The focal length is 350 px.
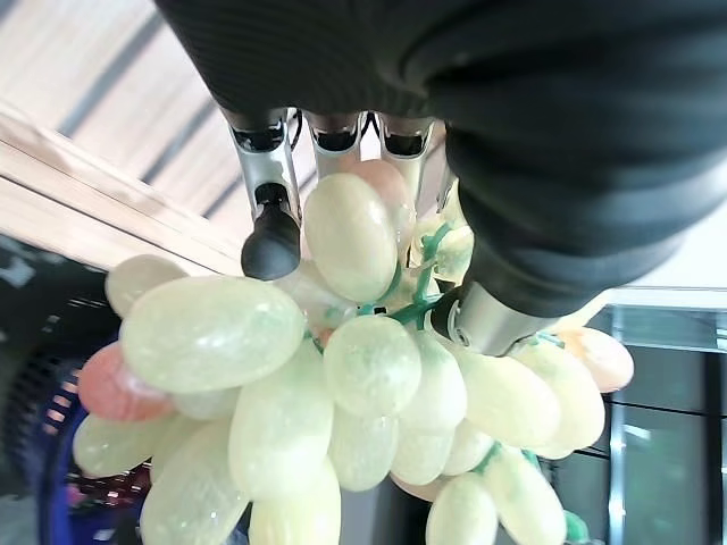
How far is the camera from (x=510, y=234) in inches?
2.47

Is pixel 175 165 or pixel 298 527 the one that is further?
pixel 175 165

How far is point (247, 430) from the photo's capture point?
0.089 metres

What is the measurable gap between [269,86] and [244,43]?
0.012 metres

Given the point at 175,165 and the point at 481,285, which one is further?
the point at 175,165

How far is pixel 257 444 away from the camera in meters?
0.088

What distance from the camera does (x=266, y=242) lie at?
0.106m

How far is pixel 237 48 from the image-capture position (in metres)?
0.063

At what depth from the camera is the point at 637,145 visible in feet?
0.151

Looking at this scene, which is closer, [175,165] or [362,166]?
[362,166]

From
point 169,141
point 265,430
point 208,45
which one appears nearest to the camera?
point 208,45

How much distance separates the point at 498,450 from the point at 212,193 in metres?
0.402

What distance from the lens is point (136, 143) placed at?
33.6 centimetres

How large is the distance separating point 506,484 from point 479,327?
76mm

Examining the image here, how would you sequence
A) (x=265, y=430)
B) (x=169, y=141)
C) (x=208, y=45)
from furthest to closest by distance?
(x=169, y=141) > (x=265, y=430) > (x=208, y=45)

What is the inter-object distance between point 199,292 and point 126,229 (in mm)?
266

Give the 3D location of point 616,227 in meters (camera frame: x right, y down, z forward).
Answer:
(0.037, -0.010, 0.054)

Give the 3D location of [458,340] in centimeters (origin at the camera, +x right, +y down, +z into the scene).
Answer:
(2.3, 1.2, 9.5)

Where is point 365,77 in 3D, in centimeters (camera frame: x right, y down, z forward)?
(-0.1, -3.9, 6.4)

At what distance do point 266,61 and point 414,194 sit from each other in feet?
0.276

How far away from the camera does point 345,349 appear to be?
0.094m

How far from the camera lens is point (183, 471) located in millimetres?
93

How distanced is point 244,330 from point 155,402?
0.041m
